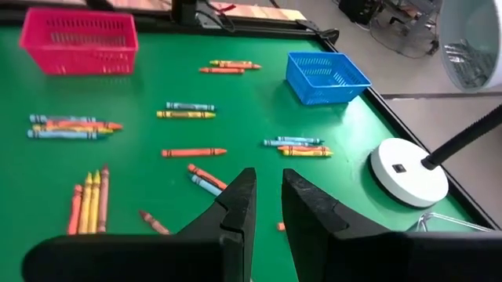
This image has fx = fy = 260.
Left/right offset of the red basket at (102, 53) with respect to the end effector?
1: 0.239 metres left
2: 0.239 metres right
=> 1
Would the gripper have to move left or right to meet the brown crayon at (150, 220)?
1: right
2: left
=> 2
how far to the orange crayon at (212, 151) from the fingertips
1: 0.274 metres
2: 0.455 metres
=> 1
the depth at the red basket?
1: 0.393 metres
2: 0.780 metres
3: 1.548 metres
=> 1
Using the camera on my hand, how far up or down is the red basket from where I point?
1: 0.041 metres down
2: 0.041 metres up
=> 2
Operator here: in the gripper camera, should I jog up or down to aim at the brown crayon at (150, 220)?
1: down
2: up
=> 1
gripper pushed 0.088 metres where it points... still short of the brown crayon at (150, 220)?
1: Yes
2: No
=> 1
